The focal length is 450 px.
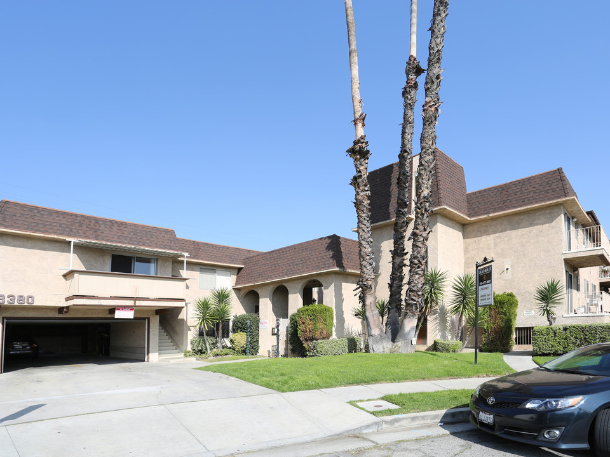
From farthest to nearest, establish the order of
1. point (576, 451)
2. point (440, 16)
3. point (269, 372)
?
point (440, 16)
point (269, 372)
point (576, 451)

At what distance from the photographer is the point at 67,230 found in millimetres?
19249

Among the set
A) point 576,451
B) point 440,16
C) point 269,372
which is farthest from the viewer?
point 440,16

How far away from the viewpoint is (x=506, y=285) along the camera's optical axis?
70.6ft

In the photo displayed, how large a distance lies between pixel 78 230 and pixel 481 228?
1906cm

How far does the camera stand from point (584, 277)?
25.0 meters

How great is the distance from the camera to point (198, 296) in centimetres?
2505

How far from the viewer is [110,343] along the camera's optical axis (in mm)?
25486

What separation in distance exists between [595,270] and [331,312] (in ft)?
63.6

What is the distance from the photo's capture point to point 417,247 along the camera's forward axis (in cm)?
1752

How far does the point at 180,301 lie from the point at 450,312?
12.5 meters

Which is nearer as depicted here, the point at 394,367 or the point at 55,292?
the point at 394,367

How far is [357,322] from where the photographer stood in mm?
22867

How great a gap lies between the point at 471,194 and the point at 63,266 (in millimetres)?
19723

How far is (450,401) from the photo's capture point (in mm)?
8710

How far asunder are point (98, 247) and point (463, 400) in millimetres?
17058

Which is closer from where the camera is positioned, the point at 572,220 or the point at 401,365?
the point at 401,365

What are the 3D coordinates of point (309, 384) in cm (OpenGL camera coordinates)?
(9, -351, -1017)

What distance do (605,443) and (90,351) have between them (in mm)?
29407

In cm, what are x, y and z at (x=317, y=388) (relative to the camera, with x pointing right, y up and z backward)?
(28, -355, -1005)

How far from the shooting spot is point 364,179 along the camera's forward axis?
1810 cm

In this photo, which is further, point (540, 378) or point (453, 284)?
point (453, 284)

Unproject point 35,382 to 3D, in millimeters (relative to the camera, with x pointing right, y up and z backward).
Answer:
(-7723, -4424, -13007)
